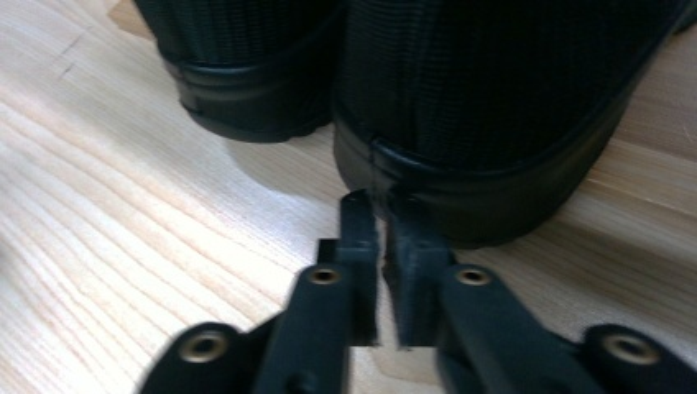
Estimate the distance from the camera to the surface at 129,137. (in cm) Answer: The distance between the lens and the surface at 129,137 is 20.4 cm.
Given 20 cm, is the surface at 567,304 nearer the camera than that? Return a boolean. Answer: true
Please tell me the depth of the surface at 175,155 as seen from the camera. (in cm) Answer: The surface at 175,155 has a depth from the camera of 18.9 cm.
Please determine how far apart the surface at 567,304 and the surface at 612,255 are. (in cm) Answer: The 3D distance between the surface at 567,304 and the surface at 612,255 comes to 2.3 cm.
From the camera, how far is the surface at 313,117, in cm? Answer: Measured from the camera, the surface at 313,117 is 15.1 cm away.
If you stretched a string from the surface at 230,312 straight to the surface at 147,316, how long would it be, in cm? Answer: The surface at 147,316 lies at a distance from the surface at 230,312 of about 4.1 cm.
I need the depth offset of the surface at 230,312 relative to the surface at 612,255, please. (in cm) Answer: Along the optical axis, the surface at 230,312 is offset behind the surface at 612,255 by 2.6 cm.
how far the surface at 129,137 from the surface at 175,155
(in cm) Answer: The surface at 129,137 and the surface at 175,155 are 3.9 cm apart.
